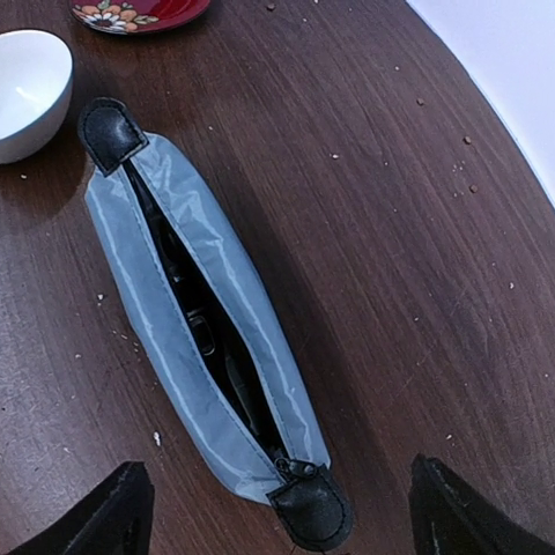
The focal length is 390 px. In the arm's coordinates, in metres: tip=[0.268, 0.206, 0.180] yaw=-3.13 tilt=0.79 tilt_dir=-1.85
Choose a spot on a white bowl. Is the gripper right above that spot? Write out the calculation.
White bowl: pixel (0, 103)
Where the gripper would land: (231, 451)
Gap right in the image ~ -0.200 m
Gap up in the image ~ 0.244 m
Image right, in the arm's axes = (cos(yaw), sin(yaw)) = (cos(-3.13), sin(-3.13)) = (-1.000, -0.012)
Image up, in the arm's axes = (-sin(yaw), cos(yaw)) = (0.012, -1.000)
Move = gap right * image right + gap up * image up = -0.200 * (-1.000, -0.012) + 0.244 * (0.012, -1.000) = (0.203, -0.242) m
Target = tip + move = (0.268, 0.206) + (0.203, -0.242) = (0.471, -0.036) m
Distance to move = sqrt(0.203**2 + (-0.242)**2) = 0.316 m
Lined up (within 0.02 m)? 0.316 >= 0.02, so no
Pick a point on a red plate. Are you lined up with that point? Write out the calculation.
Red plate: pixel (109, 16)
Where the gripper would land: (231, 451)
Gap right in the image ~ -0.133 m
Gap up in the image ~ 0.379 m
Image right, in the arm's axes = (cos(yaw), sin(yaw)) = (cos(-3.13), sin(-3.13)) = (-1.000, -0.012)
Image up, in the arm's axes = (-sin(yaw), cos(yaw)) = (0.012, -1.000)
Move = gap right * image right + gap up * image up = -0.133 * (-1.000, -0.012) + 0.379 * (0.012, -1.000) = (0.138, -0.377) m
Target = tip + move = (0.268, 0.206) + (0.138, -0.377) = (0.406, -0.171) m
Distance to move = sqrt(0.138**2 + (-0.377)**2) = 0.401 m
Lined up (within 0.02 m)? 0.401 >= 0.02, so no
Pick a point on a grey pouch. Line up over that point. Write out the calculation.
Grey pouch: pixel (195, 301)
Where the gripper would land: (231, 451)
Gap right in the image ~ -0.018 m
Gap up in the image ~ 0.071 m
Image right, in the arm's axes = (cos(yaw), sin(yaw)) = (cos(-3.13), sin(-3.13)) = (-1.000, -0.012)
Image up, in the arm's axes = (-sin(yaw), cos(yaw)) = (0.012, -1.000)
Move = gap right * image right + gap up * image up = -0.018 * (-1.000, -0.012) + 0.071 * (0.012, -1.000) = (0.019, -0.071) m
Target = tip + move = (0.268, 0.206) + (0.019, -0.071) = (0.287, 0.135) m
Distance to move = sqrt(0.019**2 + (-0.071)**2) = 0.073 m
Lined up already (within 0.02 m)? 0.073 >= 0.02, so no
